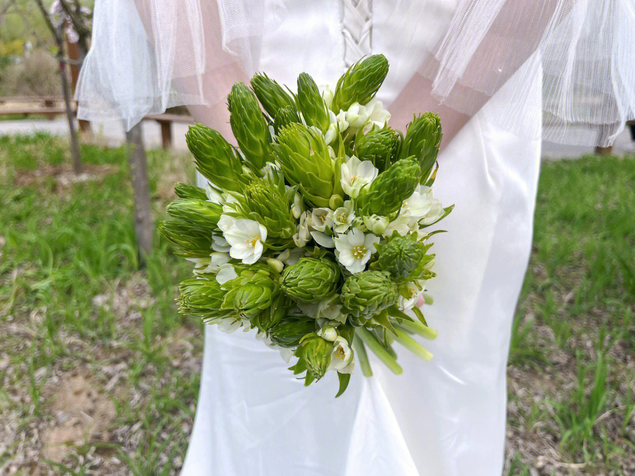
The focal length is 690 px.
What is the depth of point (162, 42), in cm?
62.3
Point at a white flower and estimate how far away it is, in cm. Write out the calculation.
Position in the image: (243, 238)
Edges: (223, 214), (260, 257)
Apparent size = √((260 - 223)² + (257 - 214)²) = 57 px
Physical size ≈ 4.1 cm
Distance = focal length × physical size / apparent size = 690 × 4.1 / 57 = 49.6 cm
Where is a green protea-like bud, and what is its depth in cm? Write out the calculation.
Position in the image: (249, 126)
Edges: (236, 82), (261, 167)
Apparent size = √((261 - 236)² + (167 - 82)²) = 89 px
Physical size ≈ 6.8 cm
Distance = focal length × physical size / apparent size = 690 × 6.8 / 89 = 52.7 cm
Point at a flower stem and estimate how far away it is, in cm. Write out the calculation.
Position in the image: (379, 350)
Edges: (357, 328), (401, 372)
Apparent size = √((401 - 357)² + (372 - 328)²) = 62 px
Physical size ≈ 5.4 cm
Distance = focal length × physical size / apparent size = 690 × 5.4 / 62 = 60.1 cm
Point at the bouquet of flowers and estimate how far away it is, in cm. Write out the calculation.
Position in the image: (311, 222)
Edges: (301, 74), (337, 395)
Apparent size = √((337 - 301)² + (395 - 74)²) = 323 px
Physical size ≈ 24.4 cm
Distance = focal length × physical size / apparent size = 690 × 24.4 / 323 = 52.1 cm
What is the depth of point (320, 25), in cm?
65.2
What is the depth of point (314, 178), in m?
0.508
